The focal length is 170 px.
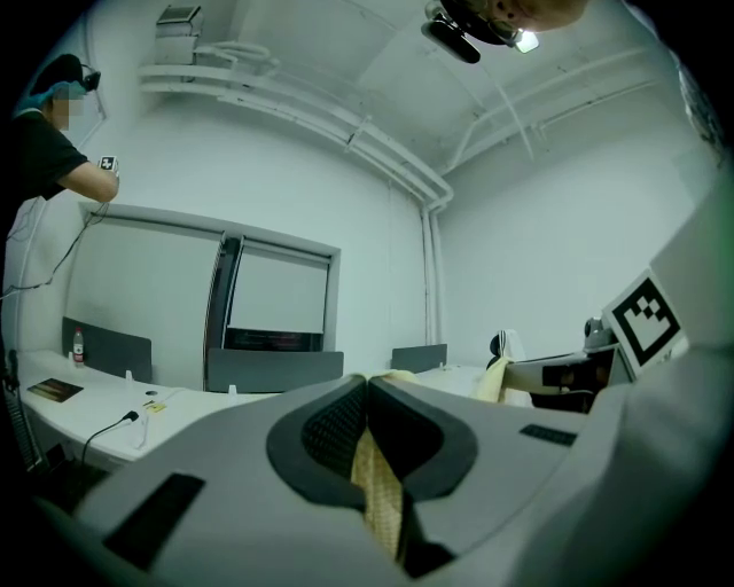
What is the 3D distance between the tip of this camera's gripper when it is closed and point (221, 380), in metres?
1.054

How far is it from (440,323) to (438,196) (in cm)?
151.6

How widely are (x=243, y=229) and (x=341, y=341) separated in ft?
3.361

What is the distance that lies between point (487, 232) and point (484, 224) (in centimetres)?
11.2

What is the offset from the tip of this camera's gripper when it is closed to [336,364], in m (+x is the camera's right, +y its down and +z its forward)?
(-0.209, 0.416, 0.959)

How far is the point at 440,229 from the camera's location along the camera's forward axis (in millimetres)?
2112

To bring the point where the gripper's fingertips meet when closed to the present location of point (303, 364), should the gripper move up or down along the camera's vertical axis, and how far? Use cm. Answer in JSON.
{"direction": "down", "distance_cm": 37.7}

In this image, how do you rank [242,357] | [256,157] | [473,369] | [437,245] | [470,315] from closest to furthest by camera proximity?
[242,357]
[256,157]
[473,369]
[470,315]
[437,245]

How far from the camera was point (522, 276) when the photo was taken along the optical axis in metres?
1.319

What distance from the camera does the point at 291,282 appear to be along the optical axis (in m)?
1.244

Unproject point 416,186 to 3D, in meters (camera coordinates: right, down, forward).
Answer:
(0.559, -1.200, 1.745)

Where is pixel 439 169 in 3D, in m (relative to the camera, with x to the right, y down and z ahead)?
(0.897, -1.529, 1.793)

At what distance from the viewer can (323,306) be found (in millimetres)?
1365

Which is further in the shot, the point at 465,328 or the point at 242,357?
the point at 465,328

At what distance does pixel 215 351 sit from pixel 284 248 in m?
0.841

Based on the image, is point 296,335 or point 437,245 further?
point 437,245

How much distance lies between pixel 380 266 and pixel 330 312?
0.598m

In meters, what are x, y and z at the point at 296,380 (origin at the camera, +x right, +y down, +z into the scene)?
(-0.419, 0.521, 0.917)

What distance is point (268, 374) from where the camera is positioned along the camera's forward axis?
2.754 feet

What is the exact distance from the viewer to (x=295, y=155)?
1.202 meters

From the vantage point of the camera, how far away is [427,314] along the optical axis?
180.9cm

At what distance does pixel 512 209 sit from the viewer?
1415mm

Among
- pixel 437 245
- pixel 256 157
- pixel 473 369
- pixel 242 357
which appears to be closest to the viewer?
pixel 242 357

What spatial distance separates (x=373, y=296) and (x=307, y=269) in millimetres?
573

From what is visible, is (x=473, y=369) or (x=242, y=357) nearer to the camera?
(x=242, y=357)

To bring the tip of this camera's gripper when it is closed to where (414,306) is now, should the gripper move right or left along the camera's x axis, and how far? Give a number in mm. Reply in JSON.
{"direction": "right", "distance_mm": 471}

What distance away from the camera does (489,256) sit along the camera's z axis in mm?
1599
